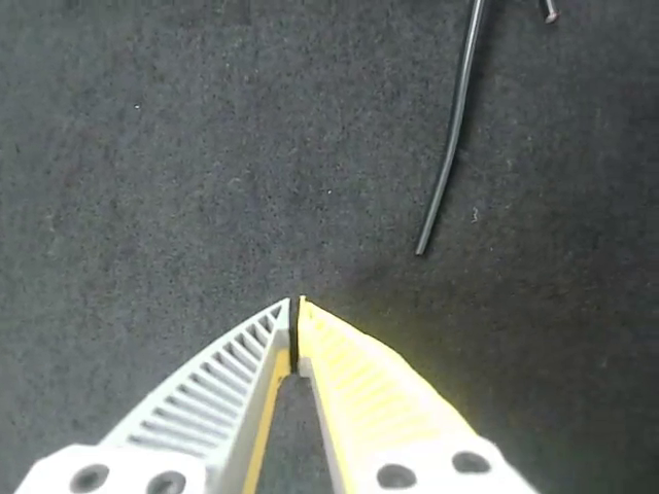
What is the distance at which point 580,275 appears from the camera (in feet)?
0.47

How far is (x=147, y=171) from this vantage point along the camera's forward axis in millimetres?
163

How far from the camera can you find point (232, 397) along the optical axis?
0.297 feet

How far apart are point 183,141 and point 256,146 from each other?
0.085 feet

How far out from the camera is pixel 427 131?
5.98 inches

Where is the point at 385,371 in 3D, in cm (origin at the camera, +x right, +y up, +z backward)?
(1.4, -2.7, -9.8)

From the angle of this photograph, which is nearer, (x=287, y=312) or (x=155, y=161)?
(x=287, y=312)

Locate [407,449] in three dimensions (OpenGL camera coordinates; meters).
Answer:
(0.014, -0.034, -0.076)

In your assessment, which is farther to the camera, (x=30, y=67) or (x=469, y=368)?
(x=30, y=67)

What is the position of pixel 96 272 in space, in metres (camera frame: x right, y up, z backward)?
(-0.077, -0.011, -0.163)

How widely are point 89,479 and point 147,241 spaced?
0.10 m

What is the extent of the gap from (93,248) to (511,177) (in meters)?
0.14

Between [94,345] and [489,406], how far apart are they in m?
0.13

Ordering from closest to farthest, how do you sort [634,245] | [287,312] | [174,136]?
1. [287,312]
2. [634,245]
3. [174,136]

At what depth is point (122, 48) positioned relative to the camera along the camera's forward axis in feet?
0.55

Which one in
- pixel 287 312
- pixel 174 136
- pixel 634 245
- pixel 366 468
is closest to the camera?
pixel 366 468

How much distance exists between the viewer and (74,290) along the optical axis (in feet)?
0.54

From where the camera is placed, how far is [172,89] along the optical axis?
164mm

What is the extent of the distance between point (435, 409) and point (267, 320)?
4.7cm

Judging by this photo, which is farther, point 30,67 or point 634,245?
point 30,67

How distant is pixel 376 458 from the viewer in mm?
75

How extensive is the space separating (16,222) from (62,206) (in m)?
0.02

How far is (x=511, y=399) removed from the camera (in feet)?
0.47
